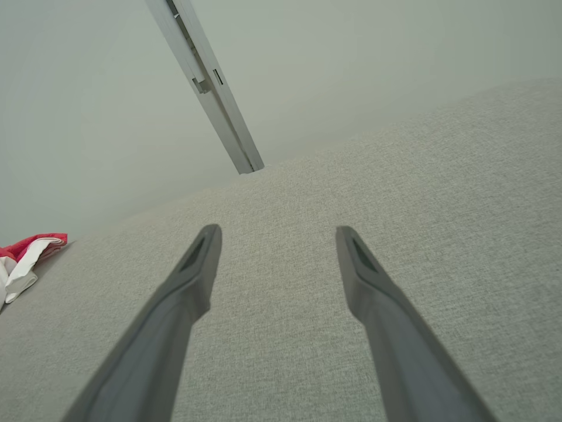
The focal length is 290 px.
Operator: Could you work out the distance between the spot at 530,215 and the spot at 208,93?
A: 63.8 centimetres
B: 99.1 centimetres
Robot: A
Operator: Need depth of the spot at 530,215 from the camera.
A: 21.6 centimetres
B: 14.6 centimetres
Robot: A
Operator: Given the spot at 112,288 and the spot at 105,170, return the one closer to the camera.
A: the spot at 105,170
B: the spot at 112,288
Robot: B
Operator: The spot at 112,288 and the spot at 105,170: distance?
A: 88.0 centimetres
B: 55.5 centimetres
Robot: B
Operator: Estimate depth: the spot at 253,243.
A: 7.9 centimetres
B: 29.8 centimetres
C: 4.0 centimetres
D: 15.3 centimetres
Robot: B
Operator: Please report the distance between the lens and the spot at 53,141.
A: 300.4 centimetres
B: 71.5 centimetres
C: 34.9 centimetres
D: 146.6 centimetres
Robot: B
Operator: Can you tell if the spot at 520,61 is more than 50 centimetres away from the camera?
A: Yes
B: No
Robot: A
